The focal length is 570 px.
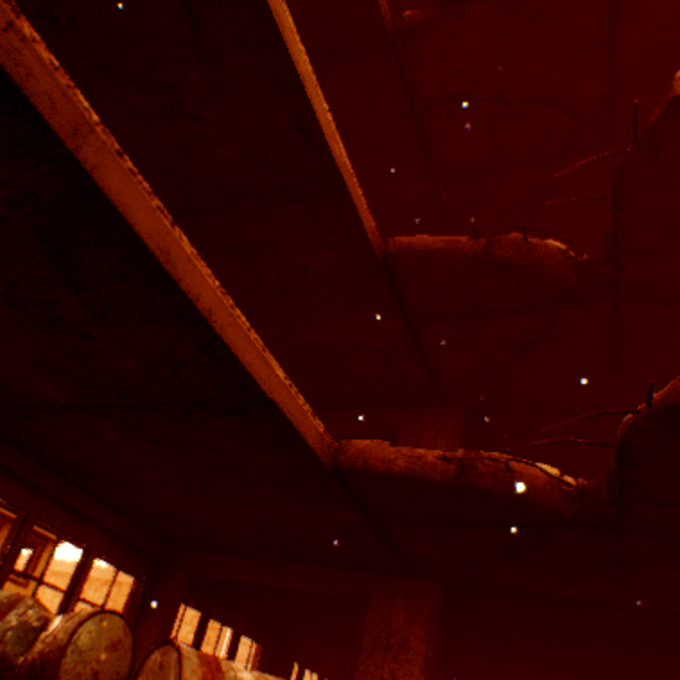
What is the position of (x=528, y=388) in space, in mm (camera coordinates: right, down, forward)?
(2859, 812, 9227)

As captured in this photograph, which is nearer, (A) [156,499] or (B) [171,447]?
(B) [171,447]

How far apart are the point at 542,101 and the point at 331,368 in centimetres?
487

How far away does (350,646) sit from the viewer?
1266 centimetres

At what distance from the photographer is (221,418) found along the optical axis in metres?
5.45

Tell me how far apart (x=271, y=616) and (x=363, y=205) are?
10242 millimetres

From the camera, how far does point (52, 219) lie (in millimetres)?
3683

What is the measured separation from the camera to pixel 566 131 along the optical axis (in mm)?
9234

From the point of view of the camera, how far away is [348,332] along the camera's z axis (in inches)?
352

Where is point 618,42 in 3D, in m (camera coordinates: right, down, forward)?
(3.44, -3.67, 8.29)

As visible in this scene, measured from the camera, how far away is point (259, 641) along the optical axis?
12781mm

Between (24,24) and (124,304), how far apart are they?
1.82 metres

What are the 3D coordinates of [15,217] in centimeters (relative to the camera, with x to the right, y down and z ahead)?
(-217, -80, 374)

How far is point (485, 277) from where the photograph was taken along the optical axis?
299 inches

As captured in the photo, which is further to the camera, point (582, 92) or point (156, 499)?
point (582, 92)

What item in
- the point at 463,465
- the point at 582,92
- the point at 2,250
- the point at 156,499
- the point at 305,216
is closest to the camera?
the point at 2,250

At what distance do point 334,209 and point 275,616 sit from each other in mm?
10373

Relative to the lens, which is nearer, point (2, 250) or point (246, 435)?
point (2, 250)

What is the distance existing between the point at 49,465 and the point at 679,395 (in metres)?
7.58

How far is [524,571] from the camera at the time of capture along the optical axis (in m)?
7.13

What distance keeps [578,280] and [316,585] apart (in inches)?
225

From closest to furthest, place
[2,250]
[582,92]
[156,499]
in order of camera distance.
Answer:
[2,250]
[156,499]
[582,92]

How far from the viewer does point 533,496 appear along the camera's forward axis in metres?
5.43
